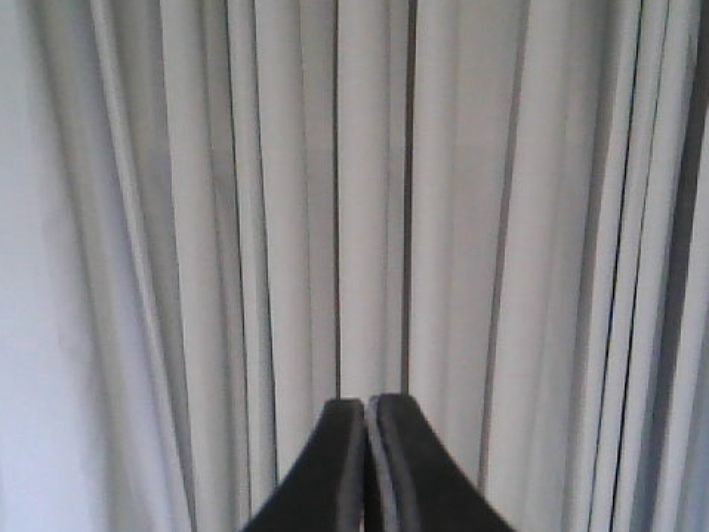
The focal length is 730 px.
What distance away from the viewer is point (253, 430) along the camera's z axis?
1.226 meters

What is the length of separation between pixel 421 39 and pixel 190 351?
0.588m

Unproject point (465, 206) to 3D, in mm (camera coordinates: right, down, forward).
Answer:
(172, -91, 1122)

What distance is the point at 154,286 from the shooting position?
114.0 cm

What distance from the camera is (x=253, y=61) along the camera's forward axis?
995 mm

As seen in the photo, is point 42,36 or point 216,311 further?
point 216,311

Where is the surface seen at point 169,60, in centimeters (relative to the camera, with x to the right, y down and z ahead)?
(-24.2, -27.1, 97.6)

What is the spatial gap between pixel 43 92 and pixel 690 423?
107.8 cm

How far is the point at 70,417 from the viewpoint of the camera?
1.055 m

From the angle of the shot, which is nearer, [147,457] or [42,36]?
[42,36]

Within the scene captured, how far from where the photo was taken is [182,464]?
124.7 centimetres

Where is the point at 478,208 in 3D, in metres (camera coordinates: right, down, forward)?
(0.194, -0.090, 1.133)

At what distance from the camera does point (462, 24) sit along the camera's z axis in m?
1.030

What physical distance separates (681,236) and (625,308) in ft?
0.451

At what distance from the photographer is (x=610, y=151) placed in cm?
105.3

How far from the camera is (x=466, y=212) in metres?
1.126

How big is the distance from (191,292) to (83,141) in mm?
270

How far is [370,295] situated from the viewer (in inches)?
45.73

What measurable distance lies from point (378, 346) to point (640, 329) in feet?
1.348

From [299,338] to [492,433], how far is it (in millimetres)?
363
